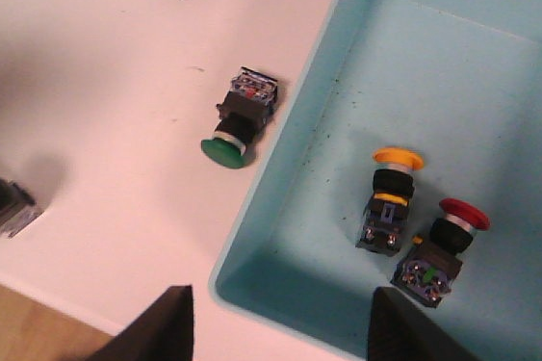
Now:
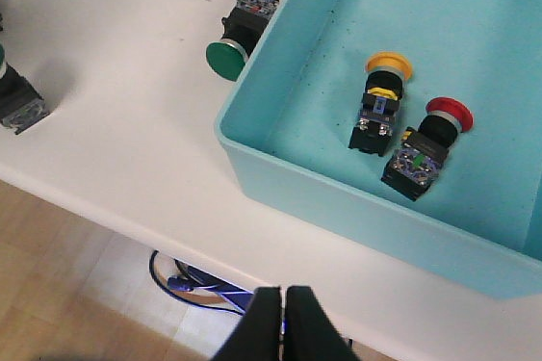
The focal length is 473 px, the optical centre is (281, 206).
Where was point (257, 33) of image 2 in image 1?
[253, 122]
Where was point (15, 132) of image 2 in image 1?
[9, 236]
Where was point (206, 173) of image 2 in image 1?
[206, 279]
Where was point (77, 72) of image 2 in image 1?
[67, 165]
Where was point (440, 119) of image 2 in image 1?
[453, 226]
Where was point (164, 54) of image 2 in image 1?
[157, 138]
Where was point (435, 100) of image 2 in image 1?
[448, 201]
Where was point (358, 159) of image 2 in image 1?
[366, 259]
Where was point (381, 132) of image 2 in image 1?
[390, 242]
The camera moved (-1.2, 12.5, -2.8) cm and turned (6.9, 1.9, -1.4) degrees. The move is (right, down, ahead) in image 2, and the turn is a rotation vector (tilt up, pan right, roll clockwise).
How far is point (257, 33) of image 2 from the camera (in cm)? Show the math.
Match in image 1: (253, 122)
Lens distortion: small
Without the rotation = (253, 122) rotated by (-6.9, -1.9, 1.4) degrees = (239, 179)
Shift in y = 179 - 33 = 146 px
Pixels from centre = 179 - 206 = -27 px
Depth = (focal length * move down - pixels from centre * move ahead) / shift = (473 * 12.5 - (-27) * (-2.8)) / 146 = (5912.5 - 75.6) / 146 = 5836.9 / 146 = 40.0 cm
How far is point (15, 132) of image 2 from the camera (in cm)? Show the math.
Match in image 1: (9, 236)
Lens distortion: small
Without the rotation = (9, 236) rotated by (-6.9, -1.9, 1.4) degrees = (-18, 288)
Shift in y = 288 - 132 = 156 px
Pixels from centre = 288 - 206 = 82 px
Depth = (focal length * move down - pixels from centre * move ahead) / shift = (473 * 12.5 - 82 * (-2.8)) / 156 = (5912.5 - (-229.6)) / 156 = 6142.1 / 156 = 39.4 cm
